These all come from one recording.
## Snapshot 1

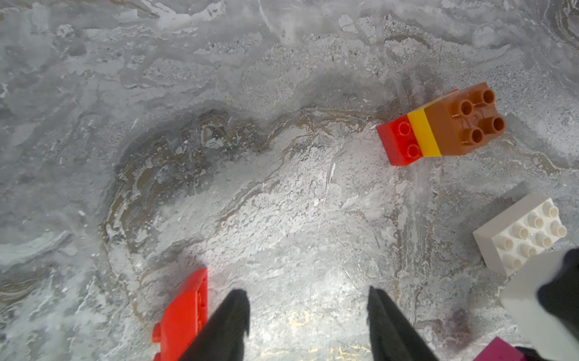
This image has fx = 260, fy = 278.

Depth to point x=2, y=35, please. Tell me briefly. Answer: The distance from the camera to point x=2, y=35 is 0.164 metres.
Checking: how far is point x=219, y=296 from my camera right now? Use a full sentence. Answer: From the viewpoint of this photo, point x=219, y=296 is 0.187 metres away.
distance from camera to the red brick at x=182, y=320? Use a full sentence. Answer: The red brick at x=182, y=320 lies at roughly 0.153 metres from the camera.
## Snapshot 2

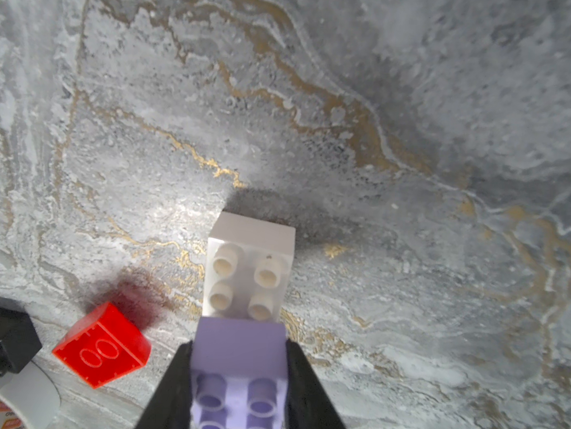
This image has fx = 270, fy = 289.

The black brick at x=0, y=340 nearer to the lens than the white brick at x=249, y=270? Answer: no
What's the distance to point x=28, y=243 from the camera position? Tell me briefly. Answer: The camera is separated from point x=28, y=243 by 0.128 metres.
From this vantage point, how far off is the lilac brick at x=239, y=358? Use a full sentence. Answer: From the lens, the lilac brick at x=239, y=358 is about 0.085 metres away.
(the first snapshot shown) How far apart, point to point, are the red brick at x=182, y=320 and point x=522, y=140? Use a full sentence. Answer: From the red brick at x=182, y=320 to point x=522, y=140 it is 0.284 metres.
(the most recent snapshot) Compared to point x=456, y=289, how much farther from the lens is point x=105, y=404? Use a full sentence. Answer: Subtracting the depth of point x=456, y=289 from that of point x=105, y=404 gives 0.069 metres.
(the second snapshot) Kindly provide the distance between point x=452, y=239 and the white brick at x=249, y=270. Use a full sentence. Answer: As the crow flies, point x=452, y=239 to the white brick at x=249, y=270 is 0.076 metres.
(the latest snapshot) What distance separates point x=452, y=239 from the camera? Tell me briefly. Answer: Point x=452, y=239 is at a depth of 0.113 metres.
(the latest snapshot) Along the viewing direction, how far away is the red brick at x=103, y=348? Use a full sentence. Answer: Seen from the camera, the red brick at x=103, y=348 lies at a depth of 0.127 metres.
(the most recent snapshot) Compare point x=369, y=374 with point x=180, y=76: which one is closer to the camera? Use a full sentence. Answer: Of the two, point x=369, y=374 and point x=180, y=76, the one nearest the camera is point x=180, y=76.
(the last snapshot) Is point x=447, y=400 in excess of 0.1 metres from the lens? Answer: yes
